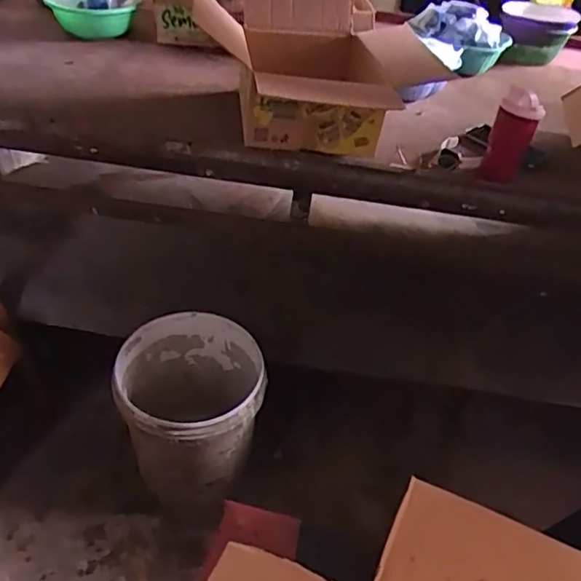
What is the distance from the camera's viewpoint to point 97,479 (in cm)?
128.2

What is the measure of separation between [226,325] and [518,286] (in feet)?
2.091

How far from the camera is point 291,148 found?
39.59 inches

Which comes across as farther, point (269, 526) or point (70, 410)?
point (70, 410)

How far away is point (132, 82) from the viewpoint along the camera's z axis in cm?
132.8

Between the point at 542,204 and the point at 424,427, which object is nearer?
the point at 542,204

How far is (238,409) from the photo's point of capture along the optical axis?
3.561 feet

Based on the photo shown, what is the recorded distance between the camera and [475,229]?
1141 millimetres

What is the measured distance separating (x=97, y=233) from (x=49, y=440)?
481 millimetres

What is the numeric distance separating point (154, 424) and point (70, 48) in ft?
2.903

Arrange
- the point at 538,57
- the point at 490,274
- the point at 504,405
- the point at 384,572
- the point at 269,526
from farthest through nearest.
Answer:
the point at 538,57 > the point at 504,405 > the point at 490,274 > the point at 269,526 > the point at 384,572

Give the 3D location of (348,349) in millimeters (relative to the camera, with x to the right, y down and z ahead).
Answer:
(134, 137, 1323)

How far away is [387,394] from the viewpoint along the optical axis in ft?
4.766

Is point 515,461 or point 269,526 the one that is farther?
point 515,461

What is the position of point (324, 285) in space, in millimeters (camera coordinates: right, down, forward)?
(72, -12, 1217)

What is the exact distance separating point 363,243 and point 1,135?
71.2 centimetres

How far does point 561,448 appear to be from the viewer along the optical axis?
4.406 feet

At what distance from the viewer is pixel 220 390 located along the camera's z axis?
4.557ft

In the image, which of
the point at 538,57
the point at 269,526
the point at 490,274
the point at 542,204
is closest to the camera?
the point at 269,526

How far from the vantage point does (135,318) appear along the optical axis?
1275 millimetres

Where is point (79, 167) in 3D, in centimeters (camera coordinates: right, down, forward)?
(-67.1, -39.3, 181.8)

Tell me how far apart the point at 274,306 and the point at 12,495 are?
2.314 feet

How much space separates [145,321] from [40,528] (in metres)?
0.503
